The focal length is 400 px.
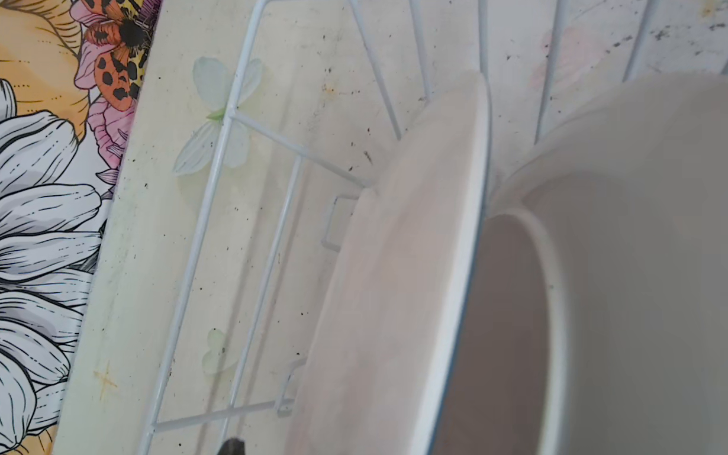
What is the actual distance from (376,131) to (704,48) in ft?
0.546

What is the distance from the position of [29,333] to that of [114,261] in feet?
0.336

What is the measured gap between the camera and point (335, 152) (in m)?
0.288

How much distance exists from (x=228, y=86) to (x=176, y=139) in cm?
6.9

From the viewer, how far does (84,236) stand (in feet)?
1.223

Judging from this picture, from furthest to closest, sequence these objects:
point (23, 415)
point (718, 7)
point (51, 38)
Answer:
point (23, 415), point (51, 38), point (718, 7)

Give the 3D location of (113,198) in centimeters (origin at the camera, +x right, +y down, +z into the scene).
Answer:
(-27.1, -2.9, 39.7)

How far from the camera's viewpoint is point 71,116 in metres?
0.342

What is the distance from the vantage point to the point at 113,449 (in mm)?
322

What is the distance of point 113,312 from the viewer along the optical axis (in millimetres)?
345

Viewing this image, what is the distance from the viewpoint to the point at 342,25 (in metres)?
0.302

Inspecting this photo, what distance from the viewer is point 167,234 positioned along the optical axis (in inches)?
13.19

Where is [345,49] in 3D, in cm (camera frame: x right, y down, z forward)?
(-1.6, -12.2, 29.8)

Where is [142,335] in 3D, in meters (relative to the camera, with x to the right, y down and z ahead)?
(-0.197, 0.090, 0.329)

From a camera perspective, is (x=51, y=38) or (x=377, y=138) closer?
(x=377, y=138)

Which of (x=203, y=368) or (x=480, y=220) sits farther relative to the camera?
(x=203, y=368)

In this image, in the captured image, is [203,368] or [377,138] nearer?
[377,138]

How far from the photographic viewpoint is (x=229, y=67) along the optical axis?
33.8 centimetres

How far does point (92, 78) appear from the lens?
35.5 cm

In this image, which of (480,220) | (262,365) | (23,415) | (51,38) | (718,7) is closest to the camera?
(480,220)

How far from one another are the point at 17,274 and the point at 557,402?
423 mm

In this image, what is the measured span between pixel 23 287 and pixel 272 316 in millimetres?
248

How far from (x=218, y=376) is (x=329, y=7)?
0.281 meters
